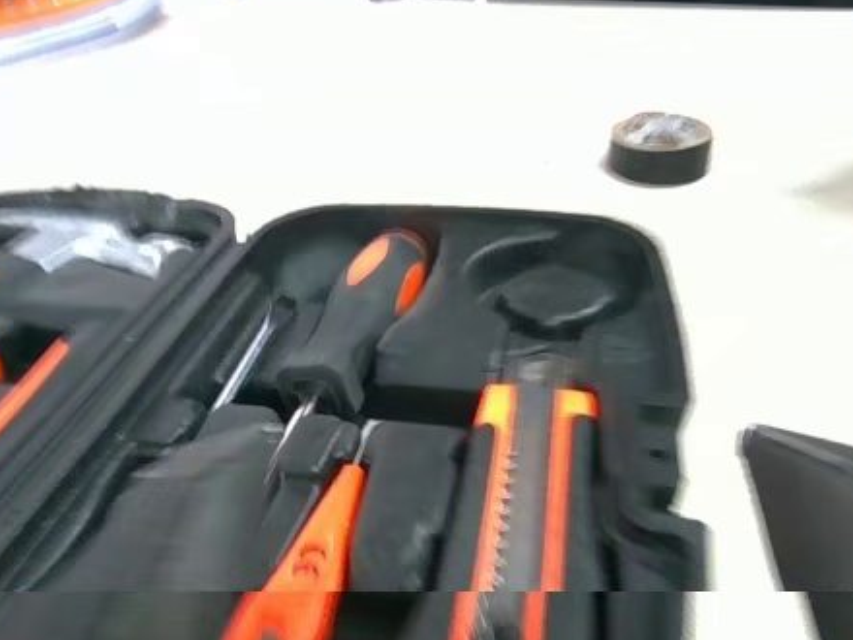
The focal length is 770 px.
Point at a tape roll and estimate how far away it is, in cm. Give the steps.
Location: (662, 148)
Edges: (612, 142), (707, 156)
Size in pixels = √((707 − 612)² + (156 − 142)²) = 96 px
Real size ≈ 4.2 cm
Depth = focal length × real size / size in pixels = 770 × 4.2 / 96 = 33.7 cm
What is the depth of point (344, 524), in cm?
16.4
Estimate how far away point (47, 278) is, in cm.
24.4
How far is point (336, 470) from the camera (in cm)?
17.9
